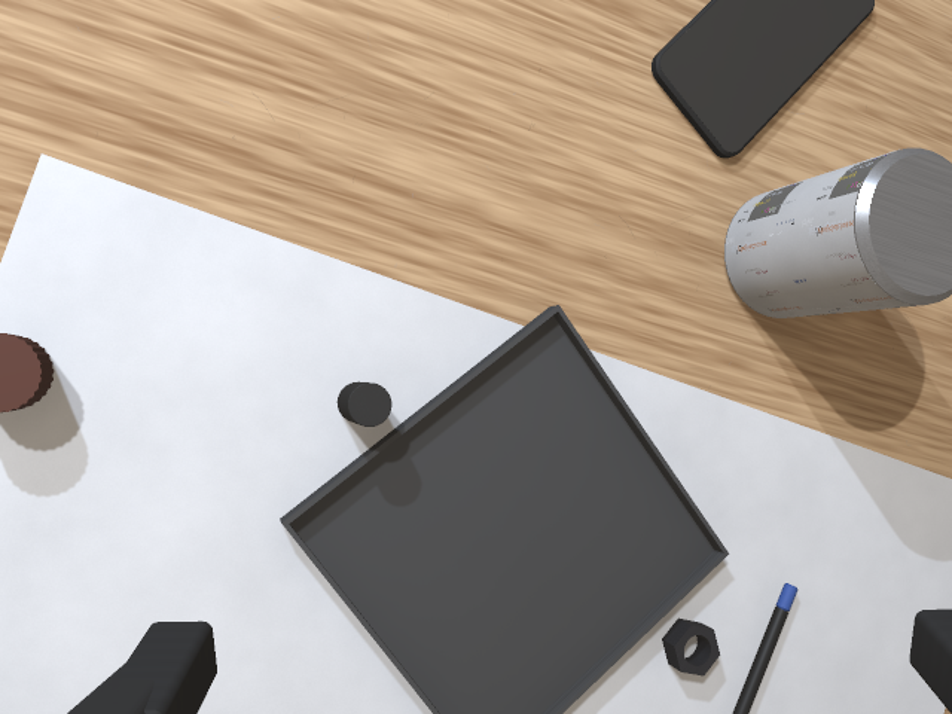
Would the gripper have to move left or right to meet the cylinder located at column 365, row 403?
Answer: left
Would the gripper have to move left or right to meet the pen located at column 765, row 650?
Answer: right
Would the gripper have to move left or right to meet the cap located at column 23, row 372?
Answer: left
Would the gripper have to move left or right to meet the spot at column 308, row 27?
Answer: left
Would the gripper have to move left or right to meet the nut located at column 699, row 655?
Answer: right
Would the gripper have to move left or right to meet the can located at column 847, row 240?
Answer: right
